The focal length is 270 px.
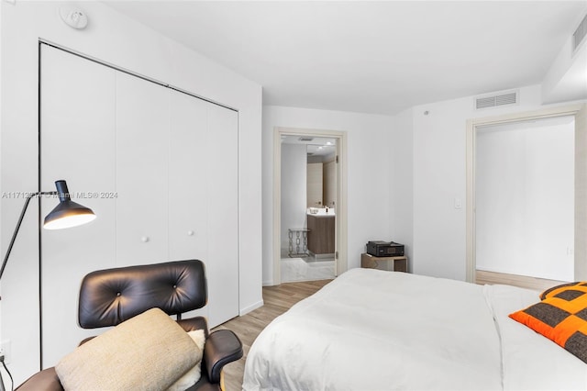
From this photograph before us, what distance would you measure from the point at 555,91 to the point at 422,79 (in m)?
1.20

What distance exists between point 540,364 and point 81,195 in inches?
99.1

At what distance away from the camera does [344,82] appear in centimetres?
308

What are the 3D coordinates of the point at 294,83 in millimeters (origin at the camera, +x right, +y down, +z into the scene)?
(16, -1279, 3119)

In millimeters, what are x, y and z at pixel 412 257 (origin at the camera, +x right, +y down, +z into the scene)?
(1702, 887, 3895)

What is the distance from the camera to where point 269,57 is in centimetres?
253

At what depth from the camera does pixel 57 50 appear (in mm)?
1615

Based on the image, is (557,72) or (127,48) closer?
(127,48)

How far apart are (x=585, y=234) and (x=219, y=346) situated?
11.5 feet

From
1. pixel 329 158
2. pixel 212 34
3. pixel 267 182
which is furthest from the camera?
pixel 329 158

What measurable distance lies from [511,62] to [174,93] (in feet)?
10.3

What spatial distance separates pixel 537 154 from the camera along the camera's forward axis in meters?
4.22

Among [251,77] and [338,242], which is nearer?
[251,77]

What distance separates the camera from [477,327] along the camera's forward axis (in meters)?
1.44

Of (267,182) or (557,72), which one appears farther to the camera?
(267,182)

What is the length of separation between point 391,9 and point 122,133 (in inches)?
80.6

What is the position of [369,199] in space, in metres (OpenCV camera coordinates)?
(1.21, 0.07, 4.34)

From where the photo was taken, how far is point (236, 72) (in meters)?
2.84

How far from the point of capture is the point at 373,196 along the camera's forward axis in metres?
4.37

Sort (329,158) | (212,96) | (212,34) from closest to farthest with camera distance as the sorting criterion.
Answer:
(212,34), (212,96), (329,158)

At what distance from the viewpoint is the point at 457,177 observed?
11.7ft

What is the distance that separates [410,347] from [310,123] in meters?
3.32

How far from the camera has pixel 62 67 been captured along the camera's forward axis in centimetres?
164
